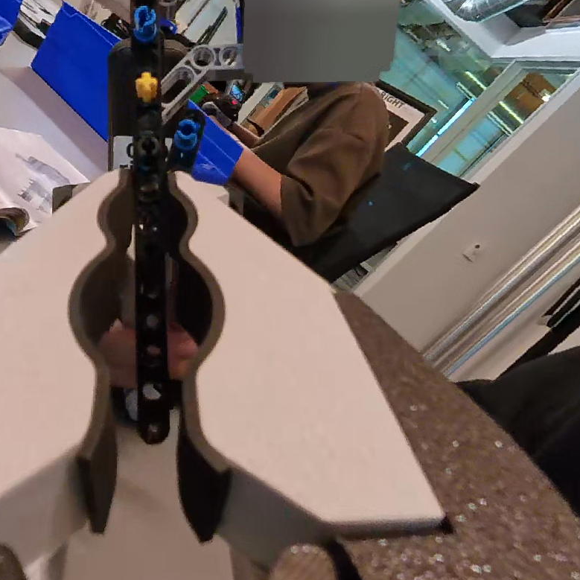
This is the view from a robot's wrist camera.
(1) Which sits closer to the camera, the surface at 564,332 or the surface at 448,246, in this frame?
Solution: The surface at 564,332, by the look of it.
(2) Let me know the depth of the surface at 411,269.
Solution: I'd estimate 4.3 metres.
(3) How far is the seated person at pixel 325,170 from where the picture was taken?
Solution: The seated person at pixel 325,170 sits about 1.2 metres away.
